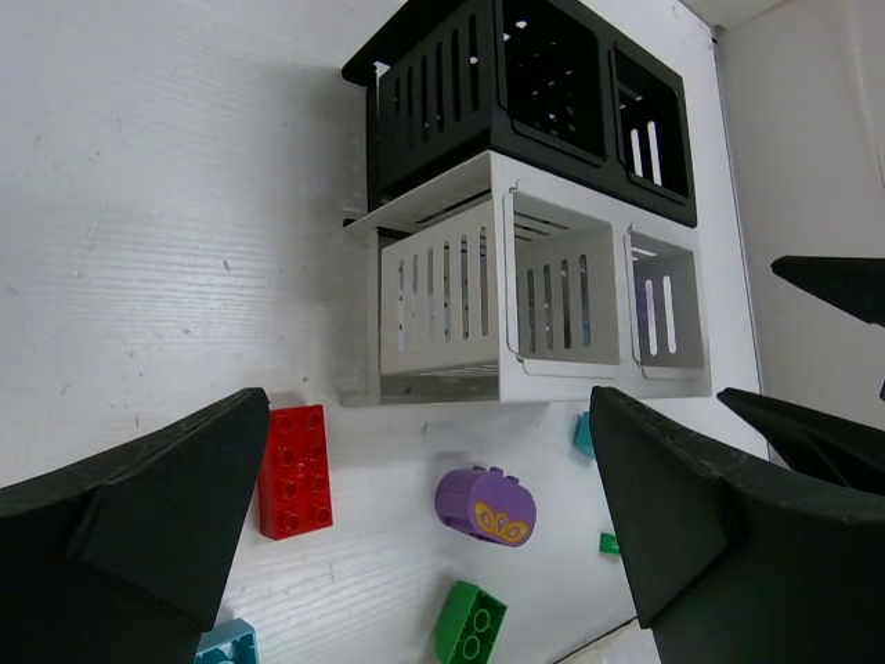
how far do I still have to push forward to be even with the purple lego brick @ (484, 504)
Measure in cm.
4.9

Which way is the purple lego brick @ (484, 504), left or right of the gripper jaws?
right

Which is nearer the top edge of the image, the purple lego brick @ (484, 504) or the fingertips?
the fingertips

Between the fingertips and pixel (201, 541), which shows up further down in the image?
pixel (201, 541)

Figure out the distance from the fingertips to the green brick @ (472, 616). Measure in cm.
23.7

